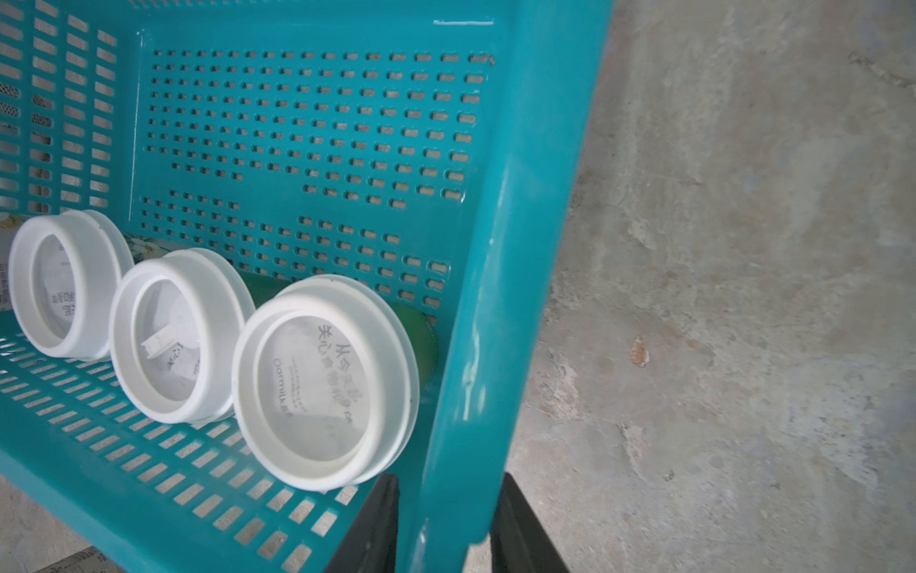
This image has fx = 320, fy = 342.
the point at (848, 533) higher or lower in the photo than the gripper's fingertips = lower
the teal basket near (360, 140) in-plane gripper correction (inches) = left 2; up 3
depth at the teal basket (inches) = 8
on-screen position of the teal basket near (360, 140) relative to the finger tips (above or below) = above
